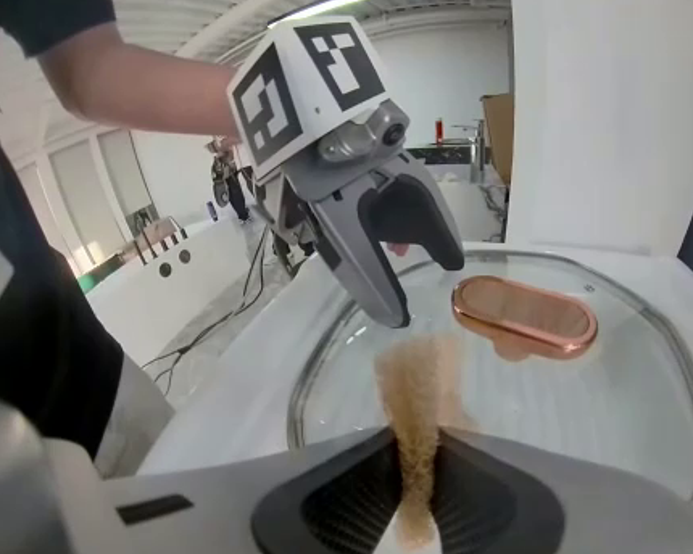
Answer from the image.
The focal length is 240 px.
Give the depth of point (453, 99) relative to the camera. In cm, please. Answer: Point (453, 99) has a depth from the camera of 289.0 cm.
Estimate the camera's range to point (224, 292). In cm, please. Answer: Along the camera's viewing axis, point (224, 292) is 270.2 cm out.
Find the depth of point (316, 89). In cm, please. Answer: Measured from the camera, point (316, 89) is 11.3 cm away.
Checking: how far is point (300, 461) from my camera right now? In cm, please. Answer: Measured from the camera, point (300, 461) is 6.7 cm away.
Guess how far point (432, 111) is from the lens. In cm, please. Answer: The depth of point (432, 111) is 311.8 cm.
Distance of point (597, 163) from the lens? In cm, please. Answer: Along the camera's viewing axis, point (597, 163) is 17.2 cm out.
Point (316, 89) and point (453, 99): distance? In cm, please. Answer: distance from point (316, 89) to point (453, 99) is roughly 401.3 cm
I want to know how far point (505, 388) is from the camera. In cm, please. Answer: The distance between the camera and point (505, 388) comes out to 15.7 cm.
